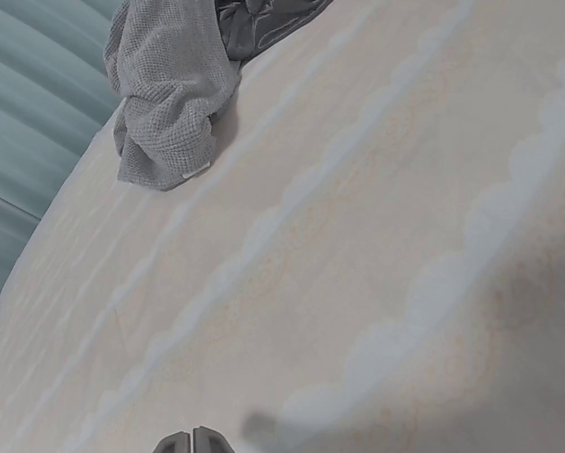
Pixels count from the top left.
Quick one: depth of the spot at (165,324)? 14.6 cm
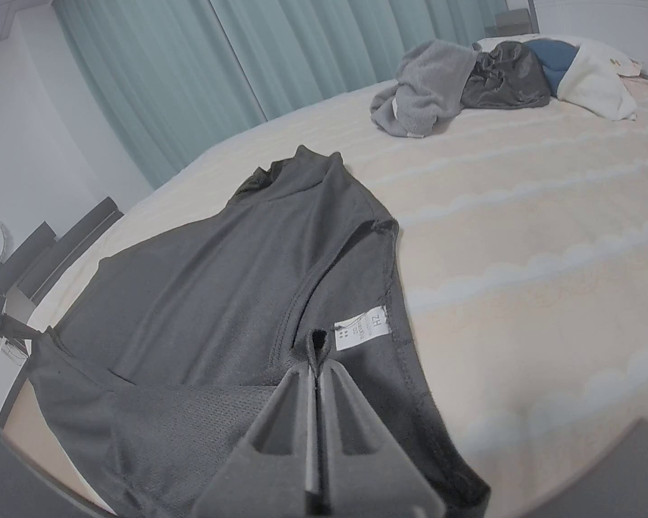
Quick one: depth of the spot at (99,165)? 154.7 cm
